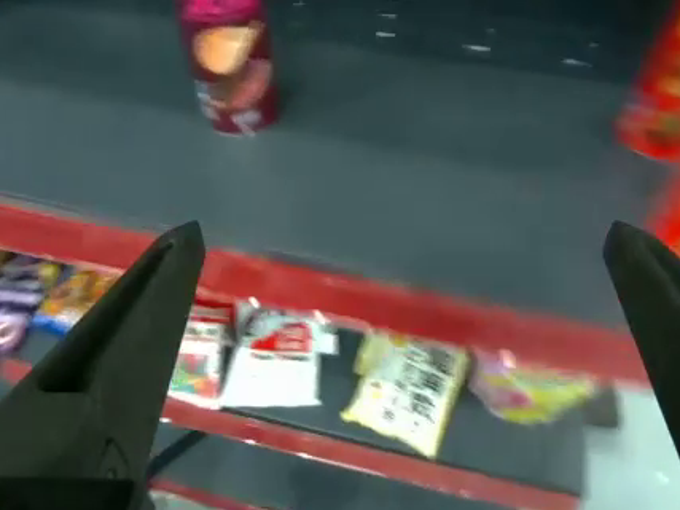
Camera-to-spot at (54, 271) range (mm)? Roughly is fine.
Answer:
876 millimetres
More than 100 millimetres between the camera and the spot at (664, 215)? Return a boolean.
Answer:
true
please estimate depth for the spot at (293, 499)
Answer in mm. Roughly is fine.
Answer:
1042 millimetres
